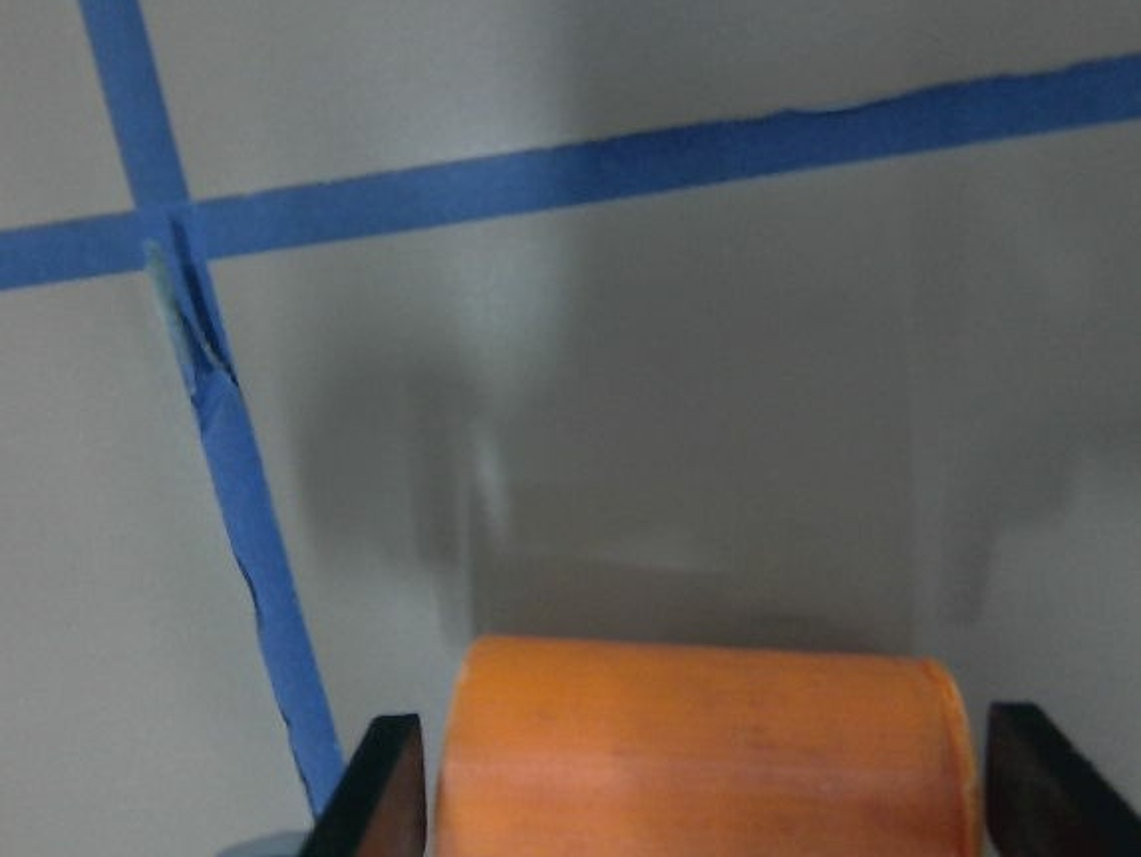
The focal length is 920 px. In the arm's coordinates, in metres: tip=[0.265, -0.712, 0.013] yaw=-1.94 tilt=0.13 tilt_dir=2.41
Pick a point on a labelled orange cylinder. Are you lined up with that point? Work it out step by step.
Labelled orange cylinder: at (601, 758)
Where the gripper would land: (697, 729)
Error right in the image ≈ -0.015 m
Error up in the image ≈ 0.008 m, after correcting for the viewing angle (in raw pixels, the point is below the landing spot)
Image right, in the arm's axes = (cos(yaw), sin(yaw)) = (cos(-1.94), sin(-1.94)) = (-0.361, -0.933)
Image up, in the arm's axes = (-sin(yaw), cos(yaw)) = (0.933, -0.361)
Move = error right × image right + error up × image up = -0.015 × (-0.361, -0.933) + 0.008 × (0.933, -0.361) = (0.013, 0.011) m
Target = tip + move = (0.265, -0.712) + (0.013, 0.011) = (0.278, -0.701) m
Distance to move = √(0.013² + 0.011²) = 0.017 m
Lined up (within 0.02 m)? 0.017 < 0.02, so yes
